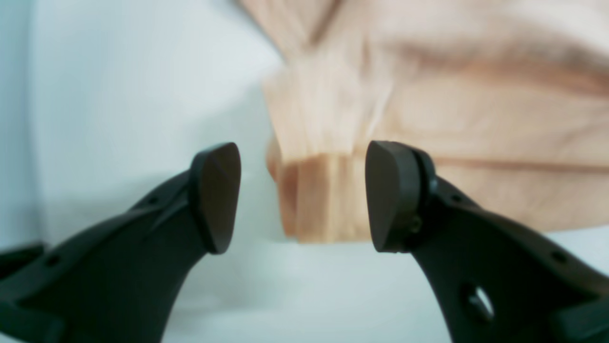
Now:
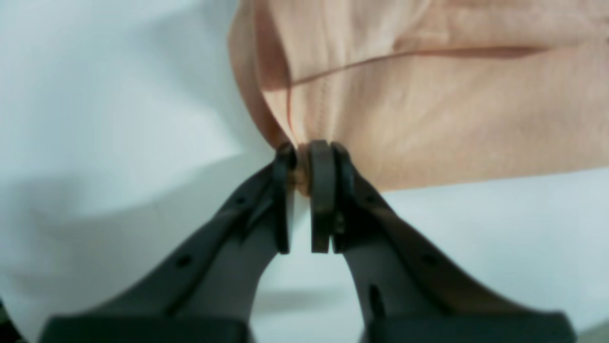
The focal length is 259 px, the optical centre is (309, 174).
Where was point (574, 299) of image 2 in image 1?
out of view
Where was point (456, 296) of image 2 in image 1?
on the gripper
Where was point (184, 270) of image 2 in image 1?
on the gripper
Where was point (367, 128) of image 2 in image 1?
hidden
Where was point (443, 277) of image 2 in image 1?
on the gripper
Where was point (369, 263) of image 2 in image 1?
on the gripper
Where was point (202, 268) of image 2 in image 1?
on the gripper
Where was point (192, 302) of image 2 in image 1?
on the gripper
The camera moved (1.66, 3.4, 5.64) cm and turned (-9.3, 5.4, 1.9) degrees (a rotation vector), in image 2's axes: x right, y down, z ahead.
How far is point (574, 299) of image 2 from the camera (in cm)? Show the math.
In image 1: out of view, so can't triangulate
Depth by eye ≈ 13.0 cm
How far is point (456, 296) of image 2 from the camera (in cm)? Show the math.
In image 1: it moves with the camera, so can't triangulate
Depth by eye ≈ 5.2 cm
